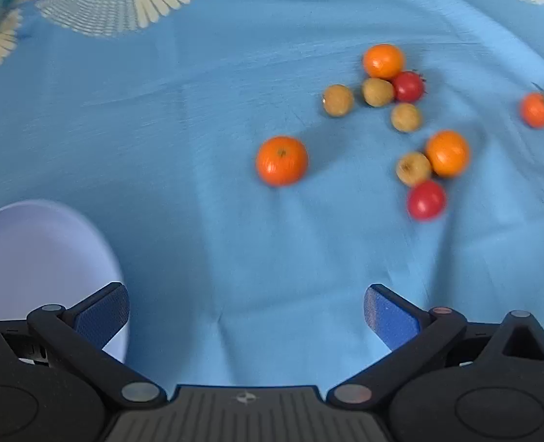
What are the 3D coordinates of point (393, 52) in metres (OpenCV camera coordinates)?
(0.112, -0.151, 0.290)

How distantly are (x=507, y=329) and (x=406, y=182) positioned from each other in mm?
198

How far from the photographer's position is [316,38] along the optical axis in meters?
0.328

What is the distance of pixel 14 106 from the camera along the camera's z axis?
30.6 cm

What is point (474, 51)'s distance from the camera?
0.324 metres

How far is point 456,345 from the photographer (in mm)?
84

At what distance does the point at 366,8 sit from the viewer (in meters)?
0.345

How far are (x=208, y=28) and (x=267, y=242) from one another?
0.237 m

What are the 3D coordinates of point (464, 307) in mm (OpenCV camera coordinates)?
(140, 64, 232)

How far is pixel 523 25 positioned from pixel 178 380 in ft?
1.847

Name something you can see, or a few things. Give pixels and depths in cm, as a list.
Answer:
- blue cloth (211, 94): 30.6 cm
- white plate (26, 259): 24.2 cm
- lone orange (281, 160): 25.4 cm

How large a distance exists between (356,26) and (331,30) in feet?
0.097

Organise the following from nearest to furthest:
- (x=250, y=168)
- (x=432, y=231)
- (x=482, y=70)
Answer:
(x=432, y=231)
(x=250, y=168)
(x=482, y=70)

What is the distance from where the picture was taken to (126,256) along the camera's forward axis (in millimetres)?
254

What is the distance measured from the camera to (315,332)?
23.2 cm

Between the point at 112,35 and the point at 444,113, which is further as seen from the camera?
the point at 112,35

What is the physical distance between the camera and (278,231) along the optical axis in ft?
0.851

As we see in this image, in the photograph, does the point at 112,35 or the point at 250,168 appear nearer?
the point at 250,168
